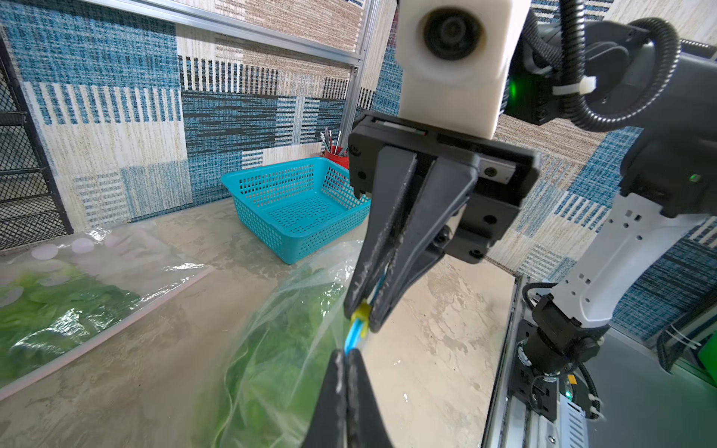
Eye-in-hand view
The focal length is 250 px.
Prompt: Out of pixel [629, 265] and the blue zip strip at [353, 336], which one is the farther away?
Response: pixel [629, 265]

Prompt: Find the depth of pixel [609, 307].
Response: approximately 37.0 cm

Prompt: Work out how far pixel [422, 368] is from the camera's viewpoint.
Response: approximately 42.3 cm

Prompt: Which of the two, pixel [383, 289] or pixel [159, 39], is further from the camera?
Response: pixel [159, 39]

Prompt: how far away is pixel [624, 394] from the camera in this shot
Response: approximately 47.3 cm

Prompt: what depth is pixel [319, 182] at
Response: approximately 79.6 cm

Prompt: How far is pixel [629, 265] to the blue zip strip at [353, 336]?
Response: approximately 43.6 cm

